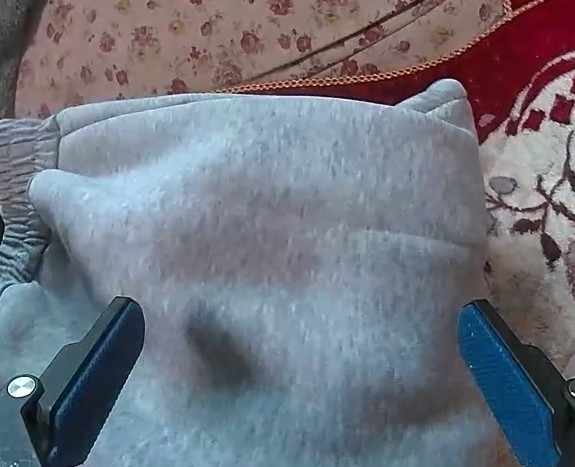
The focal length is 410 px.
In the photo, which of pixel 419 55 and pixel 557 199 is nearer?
pixel 557 199

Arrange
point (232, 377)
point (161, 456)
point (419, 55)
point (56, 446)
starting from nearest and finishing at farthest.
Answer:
1. point (56, 446)
2. point (161, 456)
3. point (232, 377)
4. point (419, 55)

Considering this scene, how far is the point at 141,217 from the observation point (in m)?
0.15

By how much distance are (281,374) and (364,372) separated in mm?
29

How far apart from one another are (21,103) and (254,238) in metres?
0.63

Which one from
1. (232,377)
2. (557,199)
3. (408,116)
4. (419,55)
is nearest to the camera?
(232,377)

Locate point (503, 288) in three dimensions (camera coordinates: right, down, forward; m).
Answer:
(0.139, 0.039, 0.237)

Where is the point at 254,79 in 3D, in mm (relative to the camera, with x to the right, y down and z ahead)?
(-41, -187, 471)

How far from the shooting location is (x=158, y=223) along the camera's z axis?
0.15m

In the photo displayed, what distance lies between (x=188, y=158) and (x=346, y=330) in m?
0.10

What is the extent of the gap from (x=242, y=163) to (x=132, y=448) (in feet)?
0.38

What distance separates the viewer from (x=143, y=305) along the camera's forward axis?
0.15m

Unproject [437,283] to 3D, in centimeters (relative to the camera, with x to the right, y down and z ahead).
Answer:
(5.7, 2.0, 14.9)

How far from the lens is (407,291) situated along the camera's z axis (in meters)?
0.15

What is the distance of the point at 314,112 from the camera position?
0.18 metres

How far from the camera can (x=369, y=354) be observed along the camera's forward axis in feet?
0.45

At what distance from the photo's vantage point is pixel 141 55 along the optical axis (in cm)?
48.5

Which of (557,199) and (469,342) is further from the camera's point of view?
(557,199)

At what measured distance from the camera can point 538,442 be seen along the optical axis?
0.07 metres

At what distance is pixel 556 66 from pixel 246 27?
1.155ft

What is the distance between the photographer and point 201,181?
15.8 centimetres

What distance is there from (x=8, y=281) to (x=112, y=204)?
7.7 cm

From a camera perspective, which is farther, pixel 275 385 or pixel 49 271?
pixel 49 271
